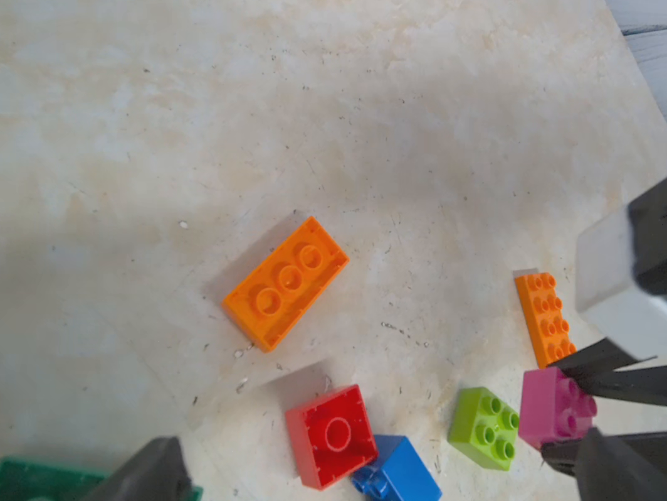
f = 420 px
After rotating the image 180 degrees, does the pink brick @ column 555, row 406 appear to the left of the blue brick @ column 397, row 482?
Yes.
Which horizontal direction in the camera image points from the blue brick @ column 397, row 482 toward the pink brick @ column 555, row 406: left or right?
Right.
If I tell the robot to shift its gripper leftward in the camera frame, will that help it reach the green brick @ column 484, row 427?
No.
